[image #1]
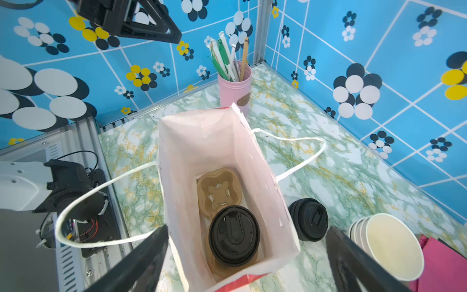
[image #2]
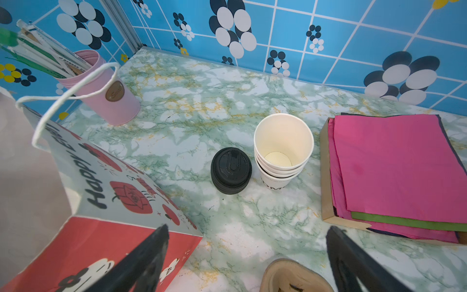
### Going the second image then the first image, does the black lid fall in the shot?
Yes.

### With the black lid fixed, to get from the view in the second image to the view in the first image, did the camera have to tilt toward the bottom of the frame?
No.

